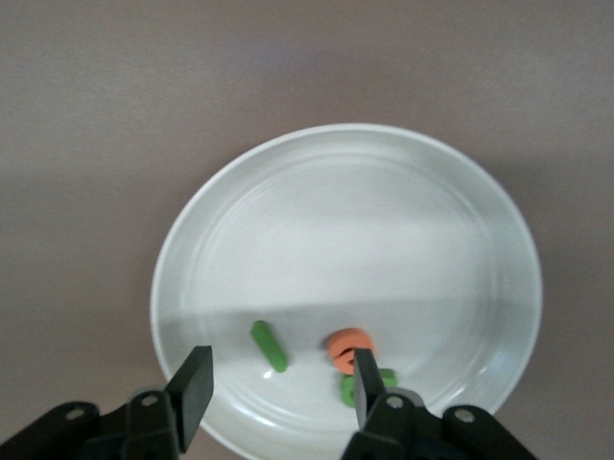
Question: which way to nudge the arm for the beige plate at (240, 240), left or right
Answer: Left

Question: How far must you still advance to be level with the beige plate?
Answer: Around 4.0cm

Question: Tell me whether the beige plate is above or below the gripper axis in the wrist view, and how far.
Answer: 5.1cm up

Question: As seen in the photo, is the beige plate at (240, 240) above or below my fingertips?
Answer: Above

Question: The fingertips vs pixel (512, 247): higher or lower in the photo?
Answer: Lower

